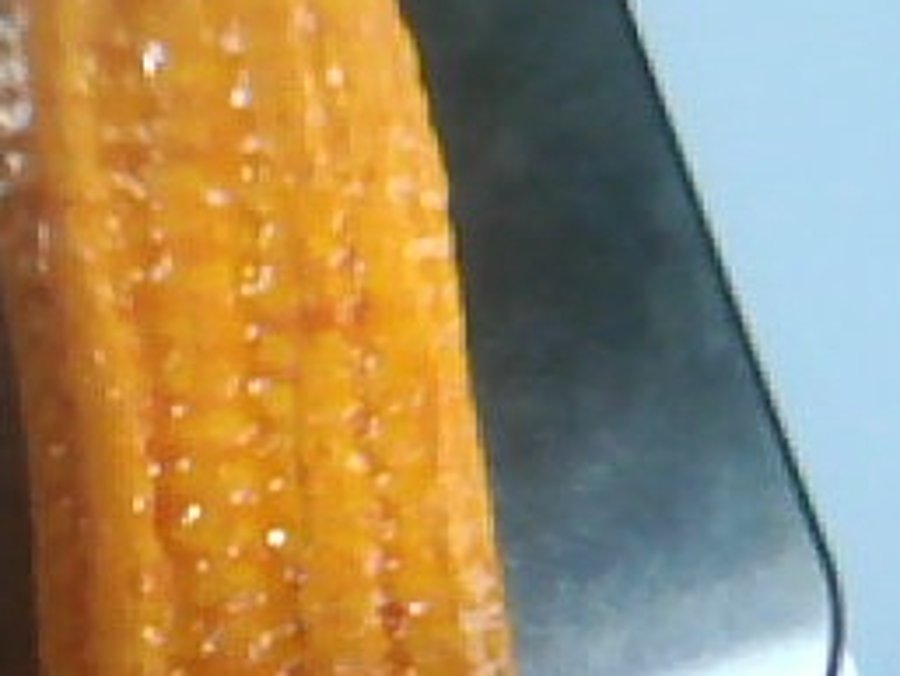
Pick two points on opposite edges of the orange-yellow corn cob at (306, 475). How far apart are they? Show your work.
Real span ≈ 3.8 cm
Endpoints: (35, 505), (481, 457)
Span in pixels = √((481 − 35)² + (505 − 457)²) = 449 px
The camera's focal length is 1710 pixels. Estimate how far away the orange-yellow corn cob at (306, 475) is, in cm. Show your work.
Distance from the camera = focal length × real span / span in pixels = 1710 × 3.8 / 449 = 14.5 cm
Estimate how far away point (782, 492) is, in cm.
20.1
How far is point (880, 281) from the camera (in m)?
0.257
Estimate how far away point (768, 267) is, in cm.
24.9
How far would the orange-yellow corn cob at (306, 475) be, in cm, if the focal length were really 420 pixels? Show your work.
Distance from the camera = focal length × real span / span in pixels = 420 × 3.8 / 449 = 3.6 cm
